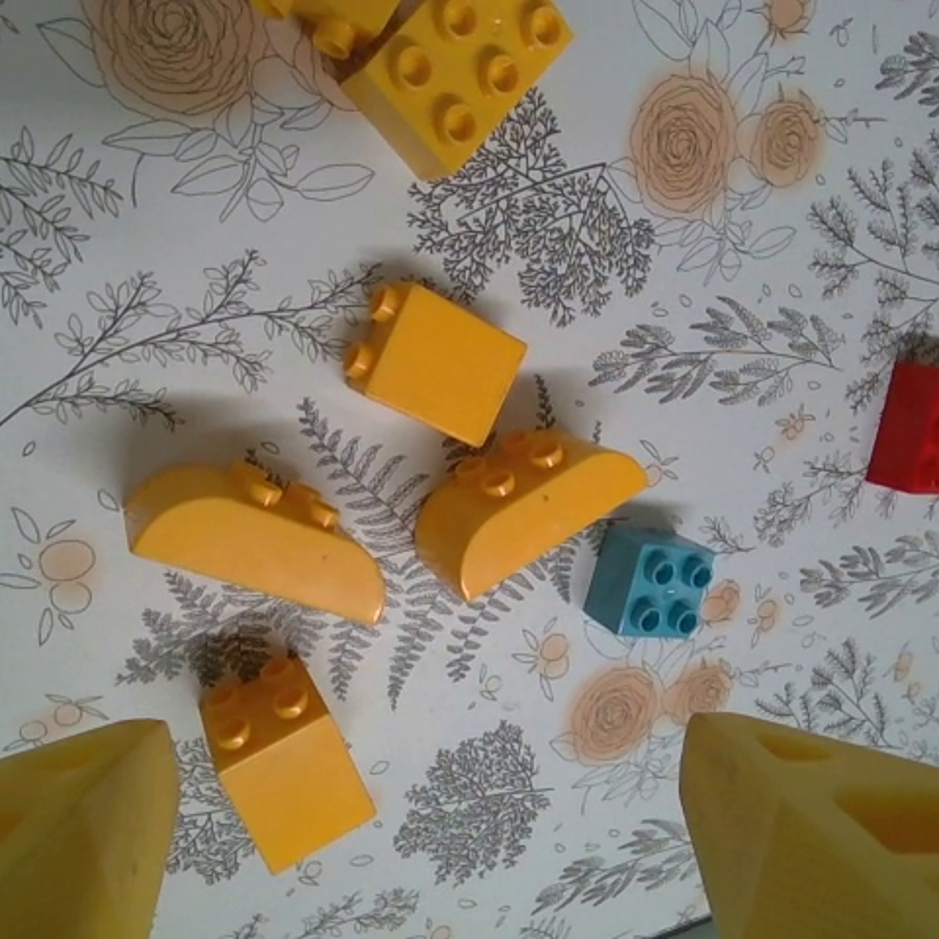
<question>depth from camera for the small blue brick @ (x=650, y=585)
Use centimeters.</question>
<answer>24.4 cm.</answer>
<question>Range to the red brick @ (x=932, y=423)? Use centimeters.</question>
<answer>28.0 cm.</answer>
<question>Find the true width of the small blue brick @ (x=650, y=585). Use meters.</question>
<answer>0.037 m.</answer>
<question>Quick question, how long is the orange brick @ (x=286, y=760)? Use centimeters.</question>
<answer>5.0 cm.</answer>
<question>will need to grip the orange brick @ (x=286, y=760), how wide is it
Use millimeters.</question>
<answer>31 mm.</answer>
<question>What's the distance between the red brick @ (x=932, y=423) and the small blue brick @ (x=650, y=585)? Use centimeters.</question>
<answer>13.3 cm.</answer>
